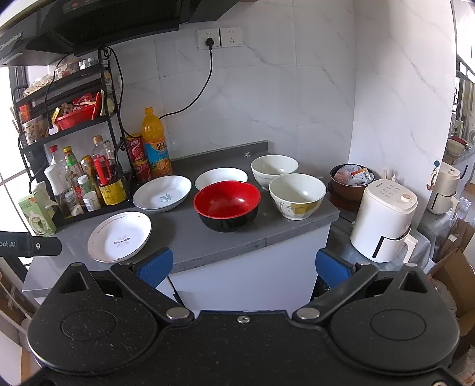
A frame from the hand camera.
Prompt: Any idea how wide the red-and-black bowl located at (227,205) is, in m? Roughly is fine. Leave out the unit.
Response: 0.16

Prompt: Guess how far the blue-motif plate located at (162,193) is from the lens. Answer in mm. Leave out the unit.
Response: 721

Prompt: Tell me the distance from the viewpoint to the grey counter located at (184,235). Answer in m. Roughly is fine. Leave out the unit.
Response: 0.55

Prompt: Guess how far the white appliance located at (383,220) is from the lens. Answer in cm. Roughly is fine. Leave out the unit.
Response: 61

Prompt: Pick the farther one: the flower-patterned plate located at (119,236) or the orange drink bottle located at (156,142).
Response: orange drink bottle

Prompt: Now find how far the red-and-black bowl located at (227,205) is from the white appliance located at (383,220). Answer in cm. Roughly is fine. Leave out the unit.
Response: 50

